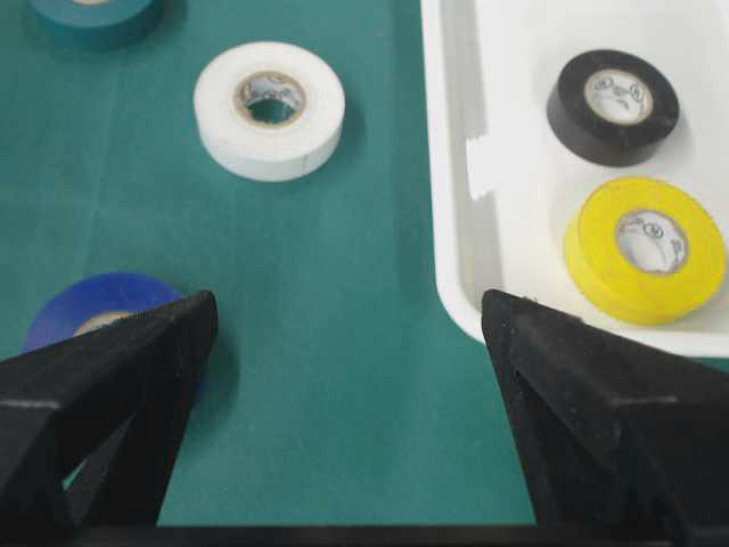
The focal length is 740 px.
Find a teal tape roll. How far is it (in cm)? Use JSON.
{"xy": [82, 23], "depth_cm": 38.3}
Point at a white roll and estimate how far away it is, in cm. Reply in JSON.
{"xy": [248, 74], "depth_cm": 37.8}
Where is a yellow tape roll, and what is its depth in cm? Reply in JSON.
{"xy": [644, 247], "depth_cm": 36.5}
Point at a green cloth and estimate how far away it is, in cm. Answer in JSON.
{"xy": [350, 409], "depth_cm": 32.4}
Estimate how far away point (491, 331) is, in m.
0.148
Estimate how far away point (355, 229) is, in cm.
36.4
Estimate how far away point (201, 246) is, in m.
0.352
